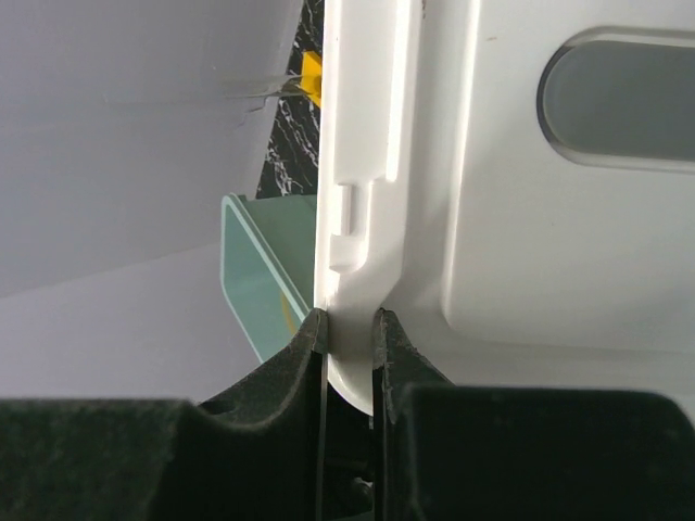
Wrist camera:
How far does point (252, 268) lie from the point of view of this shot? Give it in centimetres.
Approx. 74.2 cm
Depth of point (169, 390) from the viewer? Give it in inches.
Approx. 34.8 in
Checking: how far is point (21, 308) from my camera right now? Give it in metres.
Approx. 0.878 m
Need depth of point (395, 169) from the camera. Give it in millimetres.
Approx. 134 mm
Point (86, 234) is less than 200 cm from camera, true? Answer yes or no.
Yes
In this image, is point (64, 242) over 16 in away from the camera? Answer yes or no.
Yes
